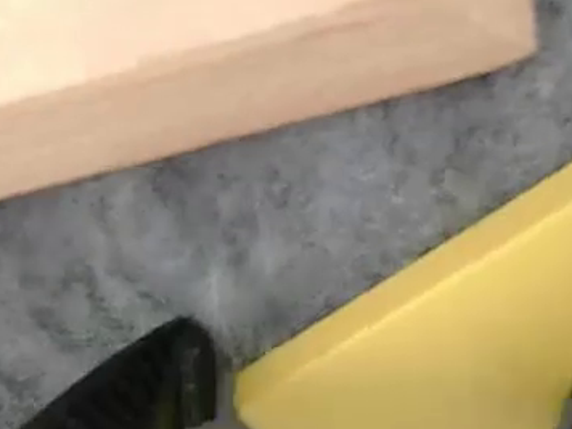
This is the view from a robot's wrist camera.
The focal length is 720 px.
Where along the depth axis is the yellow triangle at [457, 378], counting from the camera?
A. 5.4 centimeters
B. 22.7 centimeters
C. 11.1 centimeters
C
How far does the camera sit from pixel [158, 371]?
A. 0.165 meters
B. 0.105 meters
B
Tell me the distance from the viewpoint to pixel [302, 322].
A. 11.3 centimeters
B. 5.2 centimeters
A
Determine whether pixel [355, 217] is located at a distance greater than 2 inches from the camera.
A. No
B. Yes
B
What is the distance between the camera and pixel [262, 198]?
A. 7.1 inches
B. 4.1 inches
B
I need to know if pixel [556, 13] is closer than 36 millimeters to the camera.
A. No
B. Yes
A
